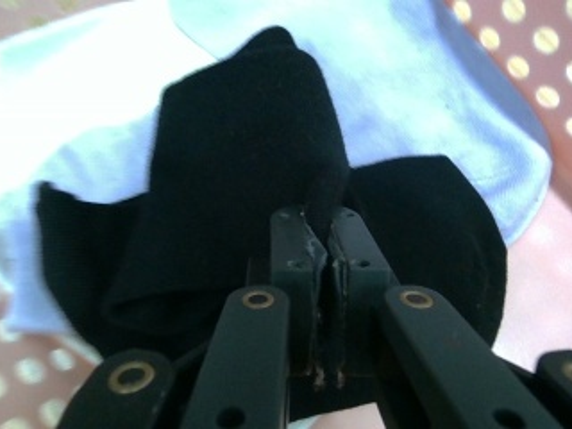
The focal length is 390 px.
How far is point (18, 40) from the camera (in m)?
0.159
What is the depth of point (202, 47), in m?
0.169
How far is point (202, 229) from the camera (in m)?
0.106
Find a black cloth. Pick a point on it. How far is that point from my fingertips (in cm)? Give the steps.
Where the fingertips would meet: pixel (308, 236), depth ≈ 11.2 cm
Black cloth: pixel (145, 256), depth ≈ 10.0 cm
Forward = object depth − fingertip depth = 10.0 − 11.2 = -1.2 cm
Right of the fingertips ≈ -4.3 cm
Down from the fingertips ≈ 0.4 cm
Distance = √(forward² + right² + down²) = √((-1.2)² + (-4.3)² + 0.4²) = 4.5 cm
